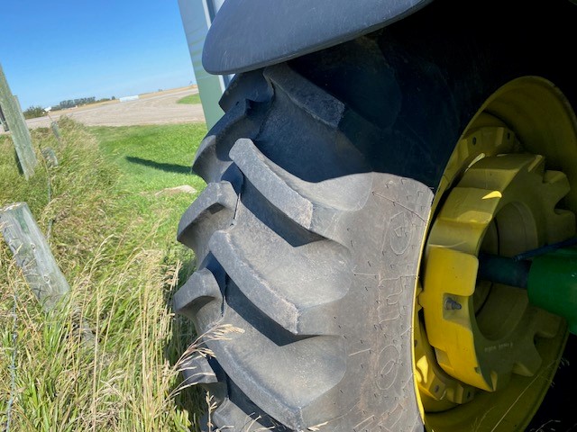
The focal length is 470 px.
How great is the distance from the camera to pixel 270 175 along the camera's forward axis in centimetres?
77

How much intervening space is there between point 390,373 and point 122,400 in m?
0.83

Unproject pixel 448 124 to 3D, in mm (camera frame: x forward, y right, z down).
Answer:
(816, 280, -160)

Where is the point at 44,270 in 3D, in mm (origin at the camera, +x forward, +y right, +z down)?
(2033, -1064, 238)

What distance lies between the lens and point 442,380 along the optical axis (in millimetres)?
1059

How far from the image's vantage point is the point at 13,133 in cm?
428

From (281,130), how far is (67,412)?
3.57 ft

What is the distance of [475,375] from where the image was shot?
100 centimetres

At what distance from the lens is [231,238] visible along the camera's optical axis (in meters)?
0.83

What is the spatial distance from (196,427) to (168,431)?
0.09 m

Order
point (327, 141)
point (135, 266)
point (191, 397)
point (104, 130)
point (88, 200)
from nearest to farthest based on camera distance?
point (327, 141) → point (191, 397) → point (135, 266) → point (88, 200) → point (104, 130)

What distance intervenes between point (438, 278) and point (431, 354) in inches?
7.9

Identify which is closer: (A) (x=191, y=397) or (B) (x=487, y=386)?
(B) (x=487, y=386)

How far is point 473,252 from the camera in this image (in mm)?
937

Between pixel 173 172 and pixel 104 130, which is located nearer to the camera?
pixel 173 172

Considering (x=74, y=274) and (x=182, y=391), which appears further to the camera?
(x=74, y=274)

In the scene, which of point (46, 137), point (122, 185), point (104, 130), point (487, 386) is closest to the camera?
point (487, 386)

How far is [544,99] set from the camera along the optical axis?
3.51 feet

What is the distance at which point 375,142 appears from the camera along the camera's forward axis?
0.76m

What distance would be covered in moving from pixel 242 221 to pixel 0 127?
6021 mm

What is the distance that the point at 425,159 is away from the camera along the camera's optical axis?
80 centimetres

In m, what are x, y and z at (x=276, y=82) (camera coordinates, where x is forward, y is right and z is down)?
(0.83, -0.02, -0.24)

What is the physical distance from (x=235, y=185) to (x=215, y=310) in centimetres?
25
